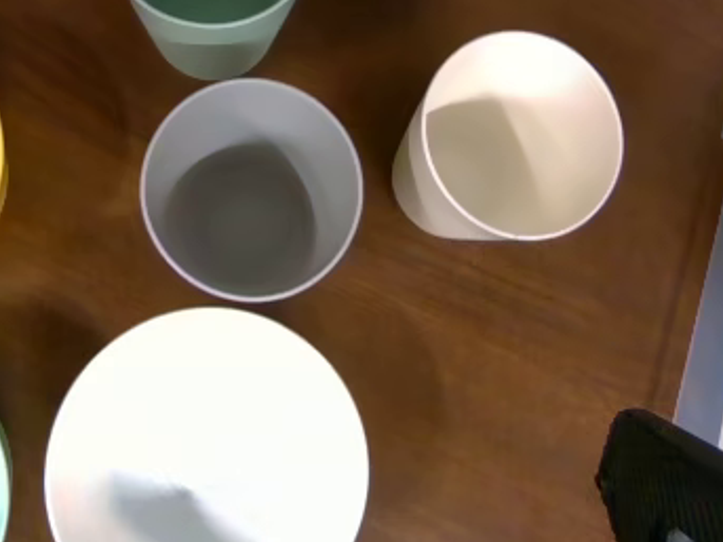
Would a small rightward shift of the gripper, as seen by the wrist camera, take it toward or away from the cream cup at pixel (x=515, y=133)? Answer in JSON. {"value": "toward"}
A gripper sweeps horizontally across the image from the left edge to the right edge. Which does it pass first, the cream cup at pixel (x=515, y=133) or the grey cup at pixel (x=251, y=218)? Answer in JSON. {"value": "the grey cup"}
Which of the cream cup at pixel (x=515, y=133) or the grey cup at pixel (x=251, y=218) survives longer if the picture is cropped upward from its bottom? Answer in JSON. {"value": "the cream cup"}
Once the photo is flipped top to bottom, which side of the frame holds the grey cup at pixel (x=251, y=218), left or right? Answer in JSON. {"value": "left"}
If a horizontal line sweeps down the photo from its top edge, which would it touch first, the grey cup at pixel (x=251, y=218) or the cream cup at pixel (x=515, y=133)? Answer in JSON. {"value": "the cream cup"}
